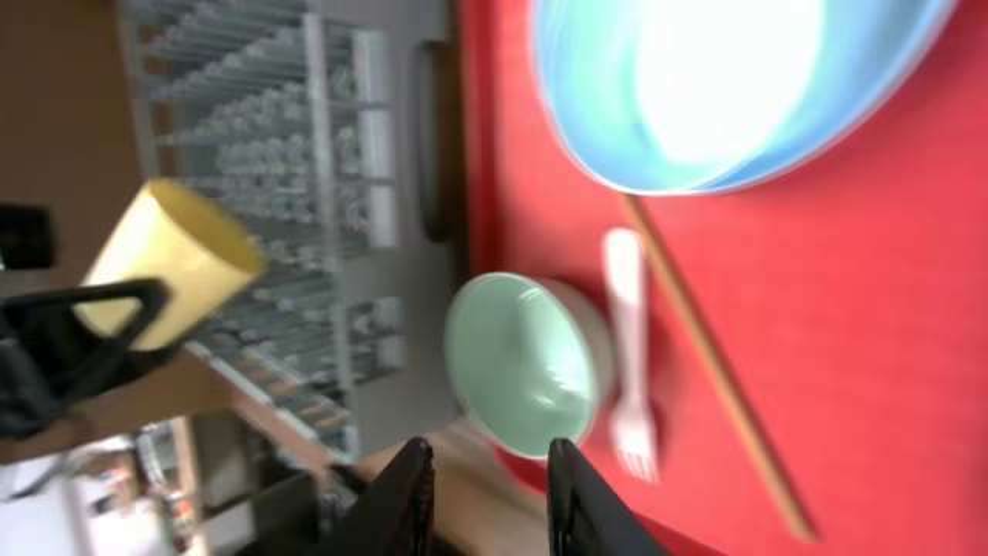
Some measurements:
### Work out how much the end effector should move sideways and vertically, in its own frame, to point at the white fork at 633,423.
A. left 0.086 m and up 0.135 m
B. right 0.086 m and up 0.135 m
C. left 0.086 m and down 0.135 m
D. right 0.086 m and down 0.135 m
D

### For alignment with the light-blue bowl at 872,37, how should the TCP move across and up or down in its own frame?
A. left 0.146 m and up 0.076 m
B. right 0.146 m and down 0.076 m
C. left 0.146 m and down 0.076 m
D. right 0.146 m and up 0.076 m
D

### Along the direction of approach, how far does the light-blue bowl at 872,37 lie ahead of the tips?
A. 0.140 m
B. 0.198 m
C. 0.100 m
A

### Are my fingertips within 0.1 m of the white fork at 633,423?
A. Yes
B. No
B

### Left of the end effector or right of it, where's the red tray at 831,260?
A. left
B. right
B

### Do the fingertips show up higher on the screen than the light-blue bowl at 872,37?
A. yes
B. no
B

